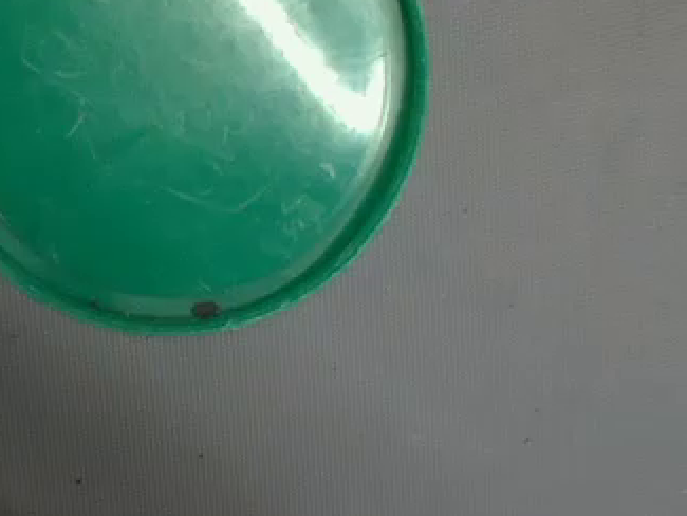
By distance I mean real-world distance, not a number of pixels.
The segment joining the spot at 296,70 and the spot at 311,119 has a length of 0.9 cm.
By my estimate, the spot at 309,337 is 23.2 cm from the camera.
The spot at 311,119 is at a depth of 22.2 cm.
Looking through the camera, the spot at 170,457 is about 23.2 cm away.
